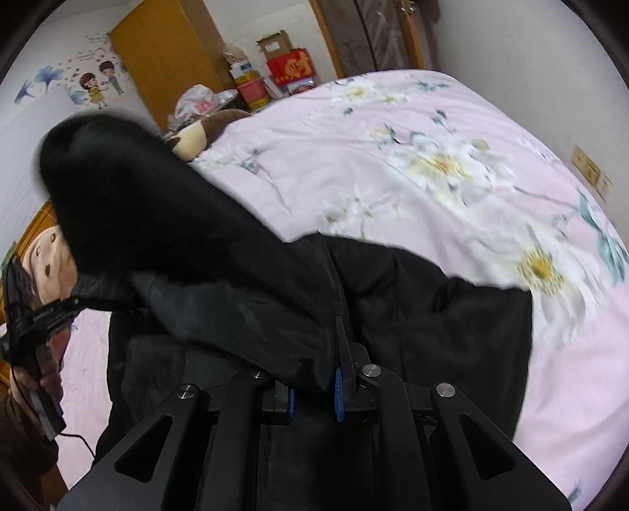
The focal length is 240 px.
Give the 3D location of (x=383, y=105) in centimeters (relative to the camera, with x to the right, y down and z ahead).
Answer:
(17.6, -39.7, 49.5)

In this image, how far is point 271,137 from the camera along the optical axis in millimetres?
590

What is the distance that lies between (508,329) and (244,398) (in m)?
0.141

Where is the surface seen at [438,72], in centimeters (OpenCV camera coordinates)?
(43.4, -66.3, 55.7)

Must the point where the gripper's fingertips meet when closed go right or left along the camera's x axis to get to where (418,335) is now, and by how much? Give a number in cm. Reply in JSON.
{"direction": "right", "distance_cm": 6.2}

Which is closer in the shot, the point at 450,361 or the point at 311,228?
the point at 450,361

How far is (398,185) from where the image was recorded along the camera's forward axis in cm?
30.0

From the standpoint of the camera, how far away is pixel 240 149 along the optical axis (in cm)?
64.0

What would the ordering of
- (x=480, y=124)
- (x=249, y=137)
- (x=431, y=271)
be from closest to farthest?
(x=431, y=271) → (x=480, y=124) → (x=249, y=137)

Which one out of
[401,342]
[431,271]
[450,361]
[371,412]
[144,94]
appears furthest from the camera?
[144,94]

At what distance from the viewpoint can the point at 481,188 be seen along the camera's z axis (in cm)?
23.5

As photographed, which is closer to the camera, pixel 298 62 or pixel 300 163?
pixel 300 163

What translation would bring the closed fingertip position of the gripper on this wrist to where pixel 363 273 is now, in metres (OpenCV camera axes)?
(0.040, -0.029, 0.070)

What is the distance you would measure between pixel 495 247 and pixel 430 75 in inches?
28.59

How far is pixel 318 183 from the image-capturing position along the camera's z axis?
0.374m

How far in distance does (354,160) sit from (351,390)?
1.221 ft

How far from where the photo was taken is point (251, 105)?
1872mm

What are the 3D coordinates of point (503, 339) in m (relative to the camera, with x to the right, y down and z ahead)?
(0.108, 0.043, 0.102)

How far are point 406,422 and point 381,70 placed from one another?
2997 mm

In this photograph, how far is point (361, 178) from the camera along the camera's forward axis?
0.341 metres

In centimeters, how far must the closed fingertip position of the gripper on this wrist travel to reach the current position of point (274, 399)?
5.9

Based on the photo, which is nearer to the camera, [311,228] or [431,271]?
[431,271]

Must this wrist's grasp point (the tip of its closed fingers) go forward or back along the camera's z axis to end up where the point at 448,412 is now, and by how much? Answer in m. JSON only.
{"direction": "back", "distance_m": 0.074}

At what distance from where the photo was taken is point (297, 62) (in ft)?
5.502

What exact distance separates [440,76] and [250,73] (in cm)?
198.5

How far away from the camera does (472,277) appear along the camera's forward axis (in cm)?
19.7

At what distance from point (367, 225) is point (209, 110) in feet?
5.742
